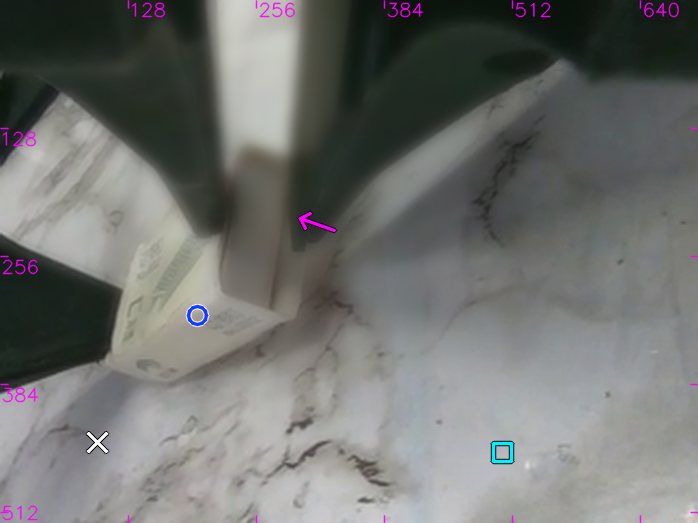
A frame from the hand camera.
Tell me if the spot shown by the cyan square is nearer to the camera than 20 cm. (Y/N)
Y

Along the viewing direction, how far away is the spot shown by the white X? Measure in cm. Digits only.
20.5

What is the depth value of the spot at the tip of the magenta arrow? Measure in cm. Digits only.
13.1

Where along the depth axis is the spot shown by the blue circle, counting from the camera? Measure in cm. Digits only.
15.5

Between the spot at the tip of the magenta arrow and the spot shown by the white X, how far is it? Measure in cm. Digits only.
10.6

